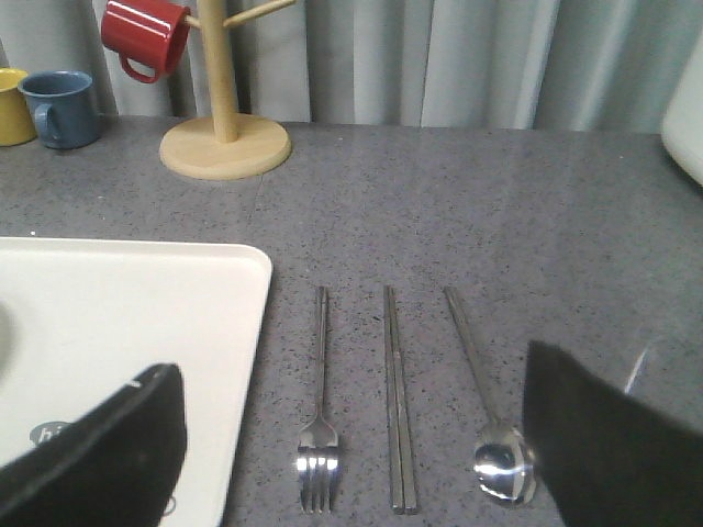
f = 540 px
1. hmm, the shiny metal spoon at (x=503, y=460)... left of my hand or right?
right
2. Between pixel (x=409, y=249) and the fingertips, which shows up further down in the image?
the fingertips
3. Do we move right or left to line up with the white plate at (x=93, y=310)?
left
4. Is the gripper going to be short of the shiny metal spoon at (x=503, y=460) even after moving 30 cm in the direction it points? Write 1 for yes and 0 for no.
0
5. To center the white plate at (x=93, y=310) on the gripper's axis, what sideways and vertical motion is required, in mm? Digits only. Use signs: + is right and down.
(-199, 118)
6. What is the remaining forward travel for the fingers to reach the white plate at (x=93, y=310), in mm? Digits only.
275
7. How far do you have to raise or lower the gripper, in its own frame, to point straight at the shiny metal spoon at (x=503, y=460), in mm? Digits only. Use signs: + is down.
163
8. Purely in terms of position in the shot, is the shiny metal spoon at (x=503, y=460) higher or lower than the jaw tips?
lower
